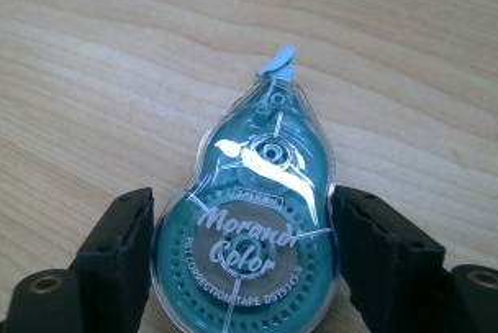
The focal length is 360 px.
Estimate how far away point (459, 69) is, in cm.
13.6
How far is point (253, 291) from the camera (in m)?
0.08
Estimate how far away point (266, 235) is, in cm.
8.0
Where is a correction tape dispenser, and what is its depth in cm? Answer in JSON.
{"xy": [244, 245], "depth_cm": 8.0}
